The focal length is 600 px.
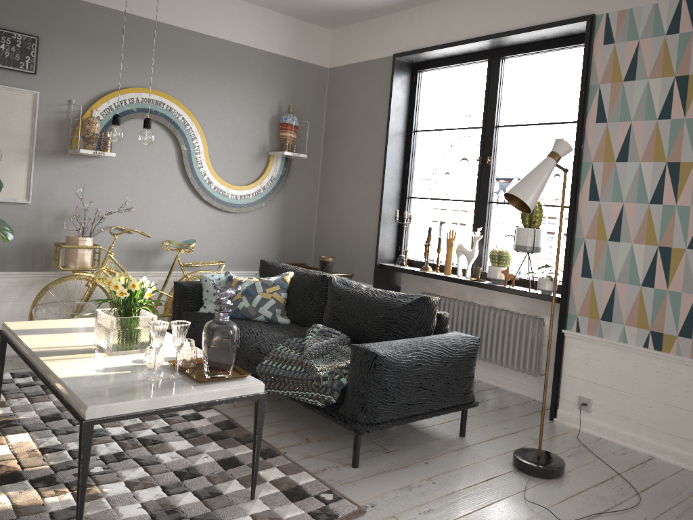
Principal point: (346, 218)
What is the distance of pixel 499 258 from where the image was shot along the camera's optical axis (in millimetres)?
4377

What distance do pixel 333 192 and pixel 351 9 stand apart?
1.68 metres

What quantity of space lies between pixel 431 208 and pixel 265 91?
135 ft

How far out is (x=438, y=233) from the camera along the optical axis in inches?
1786

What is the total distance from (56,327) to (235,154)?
8.42 ft

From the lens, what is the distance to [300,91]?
18.9 feet

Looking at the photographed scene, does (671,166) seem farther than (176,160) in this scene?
No

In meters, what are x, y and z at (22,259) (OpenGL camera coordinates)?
(-2.34, -0.29, -4.32)

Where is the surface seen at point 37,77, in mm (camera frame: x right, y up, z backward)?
(-2217, 1015, -4297)

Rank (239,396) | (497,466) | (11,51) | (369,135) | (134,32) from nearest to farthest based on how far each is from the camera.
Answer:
(239,396) < (497,466) < (11,51) < (134,32) < (369,135)

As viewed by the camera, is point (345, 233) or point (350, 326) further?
point (345, 233)

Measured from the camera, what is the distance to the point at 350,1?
199 inches

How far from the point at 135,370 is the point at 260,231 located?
3.13m

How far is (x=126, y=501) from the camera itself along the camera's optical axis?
2380 mm

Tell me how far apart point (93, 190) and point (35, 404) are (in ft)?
5.88

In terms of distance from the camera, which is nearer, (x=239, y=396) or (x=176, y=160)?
(x=239, y=396)

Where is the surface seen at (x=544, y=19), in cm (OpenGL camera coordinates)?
(136, 137, -412)

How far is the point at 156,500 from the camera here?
95.2 inches

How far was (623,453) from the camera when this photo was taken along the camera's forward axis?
11.2 ft

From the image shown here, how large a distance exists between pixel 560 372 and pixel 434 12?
2951mm

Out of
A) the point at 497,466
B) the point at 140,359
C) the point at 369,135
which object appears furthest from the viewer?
the point at 369,135

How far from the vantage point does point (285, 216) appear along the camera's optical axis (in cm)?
576

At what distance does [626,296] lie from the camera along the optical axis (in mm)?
3592
